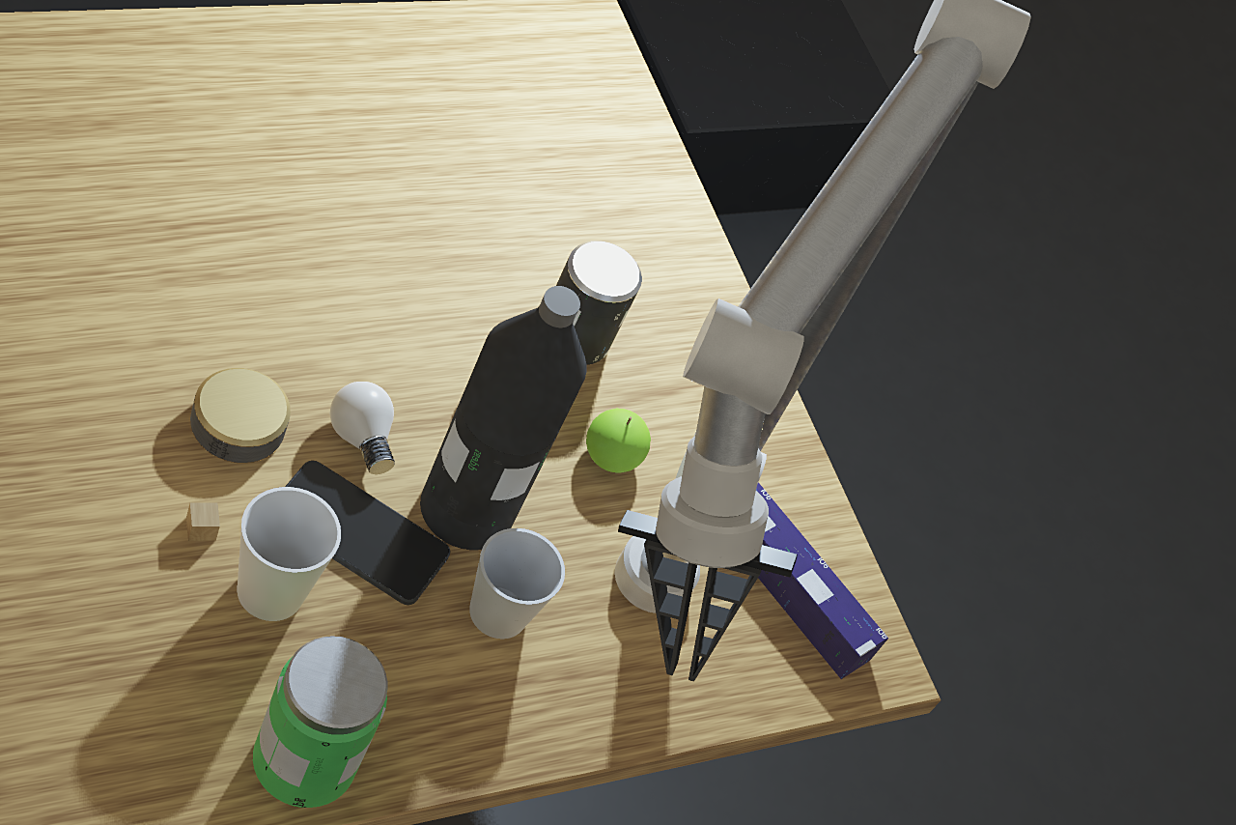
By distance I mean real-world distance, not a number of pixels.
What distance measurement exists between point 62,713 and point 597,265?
0.644 m

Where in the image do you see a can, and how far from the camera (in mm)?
(601, 293), 1888 mm

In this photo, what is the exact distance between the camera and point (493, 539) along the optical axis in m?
1.728

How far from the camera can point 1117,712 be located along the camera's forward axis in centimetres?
310.5

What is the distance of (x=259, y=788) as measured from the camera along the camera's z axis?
1.618 m

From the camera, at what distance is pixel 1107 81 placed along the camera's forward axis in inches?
158.17

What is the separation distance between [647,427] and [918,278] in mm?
1724

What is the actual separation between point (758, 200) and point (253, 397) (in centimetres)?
180.4

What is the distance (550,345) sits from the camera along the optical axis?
5.285ft

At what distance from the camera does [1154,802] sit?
3027 millimetres

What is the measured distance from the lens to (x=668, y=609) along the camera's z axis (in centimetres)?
139.9

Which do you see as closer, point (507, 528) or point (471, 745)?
point (471, 745)

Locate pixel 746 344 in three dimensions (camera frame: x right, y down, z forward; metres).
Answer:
(0.082, -0.043, 1.274)

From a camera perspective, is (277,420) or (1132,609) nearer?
(277,420)

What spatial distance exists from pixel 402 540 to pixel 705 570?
0.290m

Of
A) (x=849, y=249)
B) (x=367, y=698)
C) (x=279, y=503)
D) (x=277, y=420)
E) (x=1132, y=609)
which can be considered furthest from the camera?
(x=1132, y=609)

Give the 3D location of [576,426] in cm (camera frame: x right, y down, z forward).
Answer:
(-3.9, 1.3, 192.9)

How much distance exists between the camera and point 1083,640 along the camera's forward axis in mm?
3167
